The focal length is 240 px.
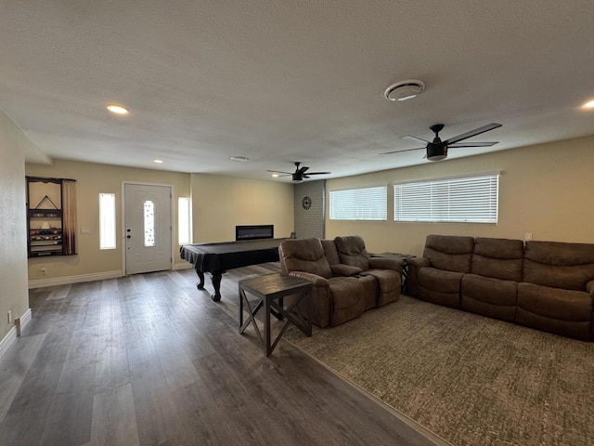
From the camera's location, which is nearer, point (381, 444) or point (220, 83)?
point (381, 444)

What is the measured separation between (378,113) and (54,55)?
2.71 metres

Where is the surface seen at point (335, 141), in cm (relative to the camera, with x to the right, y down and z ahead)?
(58, -122, 359)

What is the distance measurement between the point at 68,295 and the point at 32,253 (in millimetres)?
1242

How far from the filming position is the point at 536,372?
216 cm

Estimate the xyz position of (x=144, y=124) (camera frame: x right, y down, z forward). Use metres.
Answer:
(-1.85, -1.19, 2.90)

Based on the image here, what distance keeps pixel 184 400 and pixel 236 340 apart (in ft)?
2.96

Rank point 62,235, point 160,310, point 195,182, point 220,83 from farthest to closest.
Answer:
point 195,182 → point 62,235 → point 160,310 → point 220,83

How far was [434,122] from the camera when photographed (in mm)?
2805

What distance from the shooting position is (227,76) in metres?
1.89

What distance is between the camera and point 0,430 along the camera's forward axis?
5.15ft

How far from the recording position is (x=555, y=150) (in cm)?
359

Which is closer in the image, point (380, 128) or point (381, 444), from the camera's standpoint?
point (381, 444)

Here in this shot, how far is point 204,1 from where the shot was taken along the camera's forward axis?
4.00ft

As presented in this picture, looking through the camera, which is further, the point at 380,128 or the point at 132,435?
the point at 380,128

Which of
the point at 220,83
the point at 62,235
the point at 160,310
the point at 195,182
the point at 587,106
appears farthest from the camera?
the point at 195,182

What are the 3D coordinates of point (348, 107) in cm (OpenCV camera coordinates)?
(53, -118, 244)

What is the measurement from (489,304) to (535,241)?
1282 millimetres

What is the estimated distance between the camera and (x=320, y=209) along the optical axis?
7438mm

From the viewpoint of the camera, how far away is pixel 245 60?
1.69 meters

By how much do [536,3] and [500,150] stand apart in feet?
11.8

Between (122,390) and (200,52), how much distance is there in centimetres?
264

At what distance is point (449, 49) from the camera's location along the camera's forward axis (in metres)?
1.57
